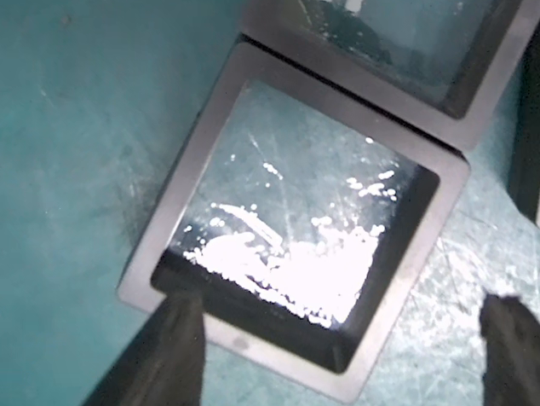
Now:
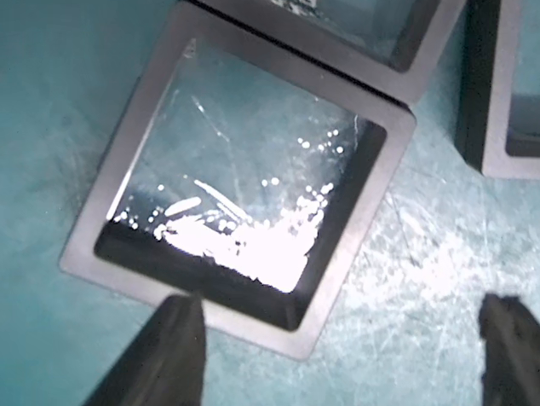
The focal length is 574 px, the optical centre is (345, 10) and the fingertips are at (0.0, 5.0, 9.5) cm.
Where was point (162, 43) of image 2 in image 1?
[222, 81]
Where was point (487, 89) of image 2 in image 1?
out of view
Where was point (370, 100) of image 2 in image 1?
[424, 145]
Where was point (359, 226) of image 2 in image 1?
[410, 271]
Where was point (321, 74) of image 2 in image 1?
[376, 118]
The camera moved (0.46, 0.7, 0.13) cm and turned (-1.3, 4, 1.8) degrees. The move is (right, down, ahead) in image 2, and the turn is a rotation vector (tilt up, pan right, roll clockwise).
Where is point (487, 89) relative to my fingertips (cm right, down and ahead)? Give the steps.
Match in image 1: out of view, so can't triangulate
Depth by eye: about 15.6 cm
Right of the camera: about 3.9 cm
Down from the camera: about 2.0 cm
From the fingertips = (right, down, depth) - fingertips = (3.9, 2.0, 15.6) - (0.0, 5.0, 9.5) = (3.9, -3.0, 6.1) cm
Between the fingers? no
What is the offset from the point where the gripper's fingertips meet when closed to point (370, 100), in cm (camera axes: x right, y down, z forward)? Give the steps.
Match in image 1: (424, 145)
Lens distortion: small, but non-square pixels can throw off triangulation
Depth by eye: about 15.0 cm
Right of the camera: about 0.6 cm
Down from the camera: about 2.2 cm
From the fingertips = (right, down, depth) - fingertips = (0.6, 2.2, 15.0) - (0.0, 5.0, 9.5) = (0.6, -2.8, 5.5) cm
Between the fingers? no
